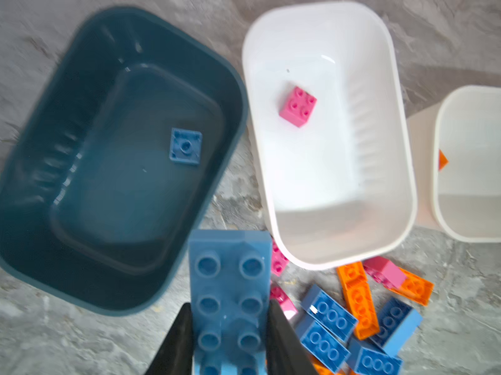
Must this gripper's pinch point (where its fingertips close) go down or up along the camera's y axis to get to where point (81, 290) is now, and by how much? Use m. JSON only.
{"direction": "down", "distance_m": 0.034}

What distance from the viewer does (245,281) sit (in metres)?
0.08

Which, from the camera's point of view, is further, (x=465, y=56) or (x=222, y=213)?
(x=465, y=56)

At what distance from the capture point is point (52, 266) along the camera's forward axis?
6.97 inches

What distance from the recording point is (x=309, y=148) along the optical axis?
0.29m

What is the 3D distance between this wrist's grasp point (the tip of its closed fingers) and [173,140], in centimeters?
18.1

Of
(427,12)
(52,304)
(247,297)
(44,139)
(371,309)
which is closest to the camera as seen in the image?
(247,297)

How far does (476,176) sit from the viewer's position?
1.143 ft

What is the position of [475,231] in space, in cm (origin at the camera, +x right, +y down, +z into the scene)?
(25.8, 4.9, 27.3)

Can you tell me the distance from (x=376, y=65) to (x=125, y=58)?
275mm

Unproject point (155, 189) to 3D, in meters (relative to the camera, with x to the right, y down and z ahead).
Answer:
(-0.113, 0.002, 0.237)

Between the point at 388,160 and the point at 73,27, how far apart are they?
15.21 inches

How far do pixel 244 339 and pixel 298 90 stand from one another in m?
0.24

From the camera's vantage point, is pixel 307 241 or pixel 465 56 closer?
pixel 307 241

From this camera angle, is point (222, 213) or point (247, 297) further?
point (222, 213)

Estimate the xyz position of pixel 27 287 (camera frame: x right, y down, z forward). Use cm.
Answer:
(-25.0, 10.5, 20.7)

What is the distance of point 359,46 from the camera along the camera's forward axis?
10.31 inches

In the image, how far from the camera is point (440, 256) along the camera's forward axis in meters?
0.34

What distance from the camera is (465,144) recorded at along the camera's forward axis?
0.34m

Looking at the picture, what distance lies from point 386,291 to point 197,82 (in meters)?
0.36

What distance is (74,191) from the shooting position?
21.5 cm

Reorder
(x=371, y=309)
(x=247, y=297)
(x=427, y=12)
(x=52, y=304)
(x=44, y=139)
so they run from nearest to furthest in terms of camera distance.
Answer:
(x=247, y=297), (x=44, y=139), (x=52, y=304), (x=371, y=309), (x=427, y=12)

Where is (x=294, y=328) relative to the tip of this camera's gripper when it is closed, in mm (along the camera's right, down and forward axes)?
(67, 119, 184)

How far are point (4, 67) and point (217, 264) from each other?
32.3 centimetres

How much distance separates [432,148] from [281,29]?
7.97 inches

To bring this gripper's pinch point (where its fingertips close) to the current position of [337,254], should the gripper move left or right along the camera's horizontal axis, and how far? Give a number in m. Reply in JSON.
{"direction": "right", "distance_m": 0.102}

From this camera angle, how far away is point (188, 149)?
0.23 m
